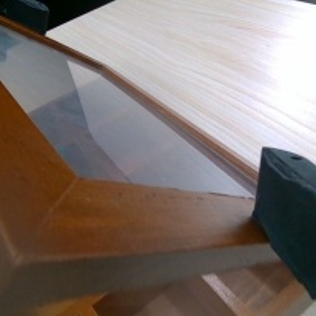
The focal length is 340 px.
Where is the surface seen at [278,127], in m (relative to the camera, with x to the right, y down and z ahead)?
(0.116, -0.030, 0.333)

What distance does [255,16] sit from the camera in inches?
19.76

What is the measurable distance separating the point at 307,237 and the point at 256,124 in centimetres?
27.2

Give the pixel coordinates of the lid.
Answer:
(39,158)

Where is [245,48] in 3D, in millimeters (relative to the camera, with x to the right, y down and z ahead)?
(114, -143, 442)

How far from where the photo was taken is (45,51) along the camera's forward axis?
26.4cm

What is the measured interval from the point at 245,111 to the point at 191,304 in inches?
8.34

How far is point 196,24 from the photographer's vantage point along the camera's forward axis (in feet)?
1.676

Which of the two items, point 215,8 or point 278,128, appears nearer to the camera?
point 278,128

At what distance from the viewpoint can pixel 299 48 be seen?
424 mm

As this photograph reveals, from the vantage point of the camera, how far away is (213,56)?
1.438 feet

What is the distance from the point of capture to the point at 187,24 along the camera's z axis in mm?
515

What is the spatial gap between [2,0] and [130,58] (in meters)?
0.216

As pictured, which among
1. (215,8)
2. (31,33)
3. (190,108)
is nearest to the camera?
(31,33)

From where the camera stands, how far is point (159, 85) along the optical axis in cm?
40.7

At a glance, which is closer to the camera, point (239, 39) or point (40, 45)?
point (40, 45)

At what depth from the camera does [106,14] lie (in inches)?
23.09

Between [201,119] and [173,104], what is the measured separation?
42mm
